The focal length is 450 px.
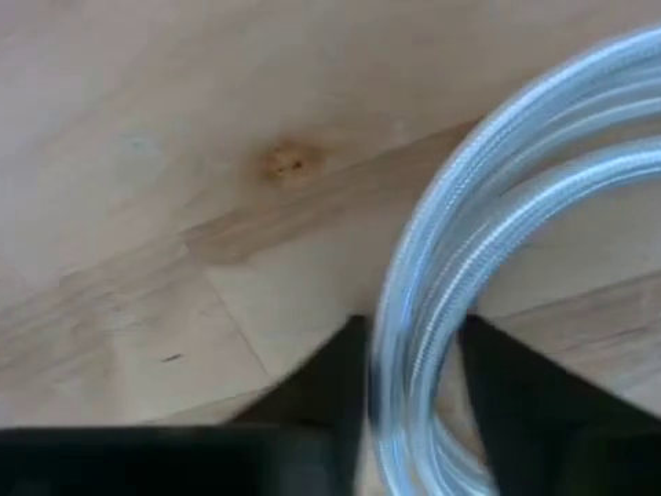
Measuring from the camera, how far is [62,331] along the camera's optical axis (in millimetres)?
121

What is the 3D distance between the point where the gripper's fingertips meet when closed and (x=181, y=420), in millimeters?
72

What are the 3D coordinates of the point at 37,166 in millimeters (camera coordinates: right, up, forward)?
(-62, 18, 101)

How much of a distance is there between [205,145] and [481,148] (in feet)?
0.18

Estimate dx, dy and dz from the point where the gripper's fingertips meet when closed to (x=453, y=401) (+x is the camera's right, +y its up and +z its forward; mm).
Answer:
(11, -18, 1)

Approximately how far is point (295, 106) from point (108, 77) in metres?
0.04

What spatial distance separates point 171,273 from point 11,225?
38 mm

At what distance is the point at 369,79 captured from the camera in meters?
0.08

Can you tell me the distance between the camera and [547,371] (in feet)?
0.23

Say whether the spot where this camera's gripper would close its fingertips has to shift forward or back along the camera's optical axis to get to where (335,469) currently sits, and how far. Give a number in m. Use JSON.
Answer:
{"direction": "back", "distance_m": 0.043}

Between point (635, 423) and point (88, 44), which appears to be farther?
point (88, 44)

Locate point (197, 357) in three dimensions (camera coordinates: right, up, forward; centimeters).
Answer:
(-3.4, -2.8, 11.8)

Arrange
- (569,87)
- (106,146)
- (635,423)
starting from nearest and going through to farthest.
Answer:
(635,423) → (569,87) → (106,146)

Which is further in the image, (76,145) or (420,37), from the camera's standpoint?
(76,145)

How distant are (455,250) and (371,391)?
0.124 feet

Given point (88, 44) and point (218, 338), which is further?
point (218, 338)

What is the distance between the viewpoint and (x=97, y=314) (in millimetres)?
117

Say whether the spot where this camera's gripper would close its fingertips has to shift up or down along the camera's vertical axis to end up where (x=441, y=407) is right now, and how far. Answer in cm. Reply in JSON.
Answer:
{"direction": "down", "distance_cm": 2.0}

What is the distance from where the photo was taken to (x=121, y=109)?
0.09m

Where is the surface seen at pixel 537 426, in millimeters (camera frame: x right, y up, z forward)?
(31, -27, 64)

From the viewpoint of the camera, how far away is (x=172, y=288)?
0.11 meters

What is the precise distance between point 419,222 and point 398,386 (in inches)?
1.54

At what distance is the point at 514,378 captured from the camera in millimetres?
72

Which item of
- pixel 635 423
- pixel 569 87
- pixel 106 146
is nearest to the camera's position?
pixel 635 423

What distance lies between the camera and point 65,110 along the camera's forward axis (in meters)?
0.09

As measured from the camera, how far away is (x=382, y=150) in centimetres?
8.7

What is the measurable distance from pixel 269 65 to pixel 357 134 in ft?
0.07
